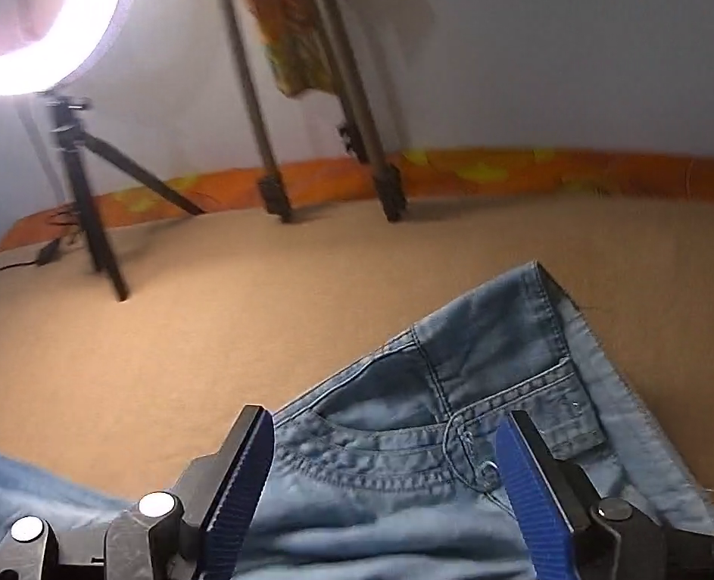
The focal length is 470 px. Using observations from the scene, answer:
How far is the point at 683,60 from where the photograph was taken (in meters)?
0.301

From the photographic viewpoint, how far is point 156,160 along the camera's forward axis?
54.3 centimetres

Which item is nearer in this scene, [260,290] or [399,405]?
[399,405]

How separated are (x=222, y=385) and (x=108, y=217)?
339 mm

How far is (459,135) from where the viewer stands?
0.439 meters

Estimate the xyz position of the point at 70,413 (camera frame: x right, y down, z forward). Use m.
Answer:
(-0.273, 0.117, 0.371)

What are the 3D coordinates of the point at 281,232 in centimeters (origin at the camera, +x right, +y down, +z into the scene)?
(-7.4, -5.6, 45.0)

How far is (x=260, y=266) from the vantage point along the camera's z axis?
0.431 metres

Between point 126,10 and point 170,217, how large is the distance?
24.6 cm

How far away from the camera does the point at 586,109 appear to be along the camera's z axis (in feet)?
1.232

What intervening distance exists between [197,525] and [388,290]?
0.312 metres

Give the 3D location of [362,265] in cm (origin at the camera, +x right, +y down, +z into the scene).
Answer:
(0.5, -2.1, 40.0)

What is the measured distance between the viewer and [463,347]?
24.8 cm

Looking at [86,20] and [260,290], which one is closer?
[86,20]

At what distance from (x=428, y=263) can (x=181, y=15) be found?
0.338 metres

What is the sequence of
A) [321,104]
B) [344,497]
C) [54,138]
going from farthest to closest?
[321,104]
[54,138]
[344,497]

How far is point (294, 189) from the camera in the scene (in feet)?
1.583

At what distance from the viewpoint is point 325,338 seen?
367 mm

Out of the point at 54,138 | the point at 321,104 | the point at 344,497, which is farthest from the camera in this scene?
the point at 321,104

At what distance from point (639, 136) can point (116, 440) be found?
55.6 centimetres

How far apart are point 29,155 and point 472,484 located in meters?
0.686

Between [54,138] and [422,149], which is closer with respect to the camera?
[54,138]

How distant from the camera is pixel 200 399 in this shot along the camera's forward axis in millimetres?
359
